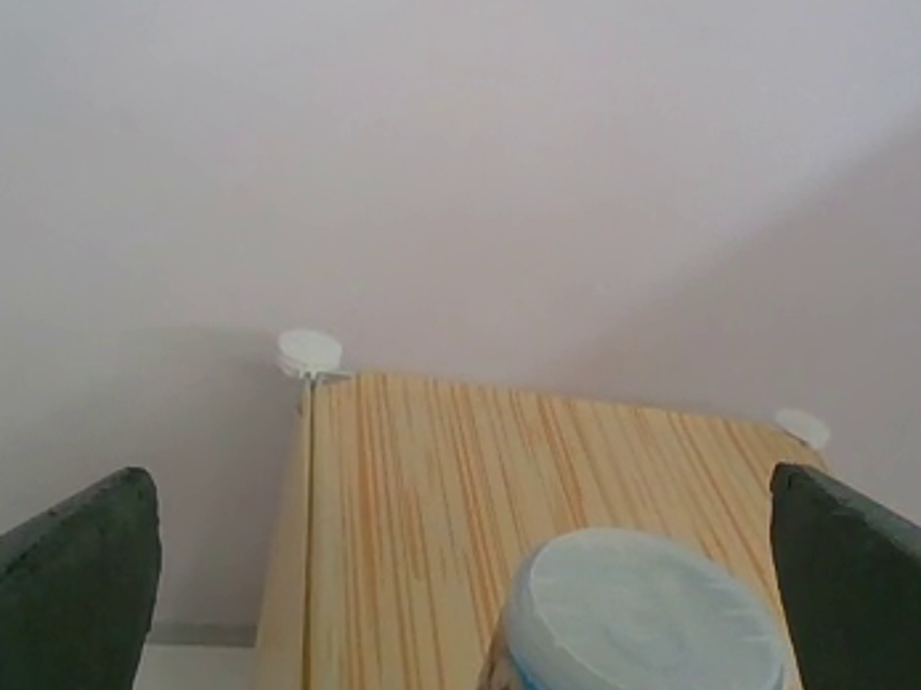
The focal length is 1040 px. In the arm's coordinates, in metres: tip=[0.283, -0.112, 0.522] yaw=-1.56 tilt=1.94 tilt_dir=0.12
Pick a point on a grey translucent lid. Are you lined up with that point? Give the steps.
Grey translucent lid: at (643, 638)
Where the gripper would land if lowered straight down: below the picture
Offset right in the picture ≈ 0.055 m
Offset up in the picture ≈ 0.046 m
Picture right, in the arm's axes = (cos(yaw), sin(yaw)) = (cos(-1.56), sin(-1.56)) = (0.011, -1.000)
Picture up, in the arm's axes = (-sin(yaw), cos(yaw)) = (1.000, 0.011)
Move = offset right × picture right + offset up × picture up = 0.055 × (0.011, -1.000) + 0.046 × (1.000, 0.011) = (0.047, -0.054) m
Target = tip + move = (0.283, -0.112) + (0.047, -0.054) = (0.330, -0.166) m
Length of the move = √(0.047² + (-0.054)²) = 0.072 m
Lined up (within 0.02 m)? 0.072 ≥ 0.02, so no
